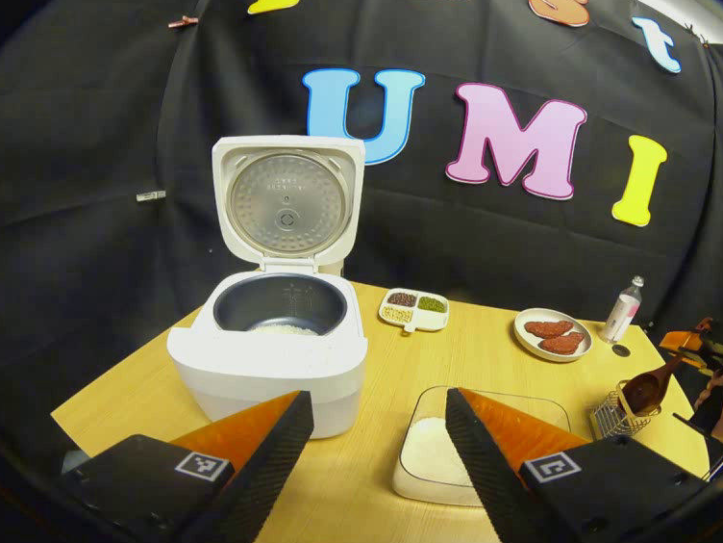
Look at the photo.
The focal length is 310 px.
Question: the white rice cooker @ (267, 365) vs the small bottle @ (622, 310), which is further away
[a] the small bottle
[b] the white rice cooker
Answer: [a] the small bottle

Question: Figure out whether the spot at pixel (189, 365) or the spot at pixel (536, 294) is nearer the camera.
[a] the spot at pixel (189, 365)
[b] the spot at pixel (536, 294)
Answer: [a] the spot at pixel (189, 365)

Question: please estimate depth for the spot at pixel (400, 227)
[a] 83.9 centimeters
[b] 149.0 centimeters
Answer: [a] 83.9 centimeters

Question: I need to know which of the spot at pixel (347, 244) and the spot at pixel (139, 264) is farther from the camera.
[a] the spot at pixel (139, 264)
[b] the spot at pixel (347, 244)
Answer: [a] the spot at pixel (139, 264)

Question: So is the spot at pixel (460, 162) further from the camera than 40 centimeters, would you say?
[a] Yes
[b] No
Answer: [a] Yes

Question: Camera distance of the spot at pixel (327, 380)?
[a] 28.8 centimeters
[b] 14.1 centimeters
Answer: [a] 28.8 centimeters

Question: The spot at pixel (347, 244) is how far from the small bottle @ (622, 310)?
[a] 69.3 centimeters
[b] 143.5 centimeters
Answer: [a] 69.3 centimeters

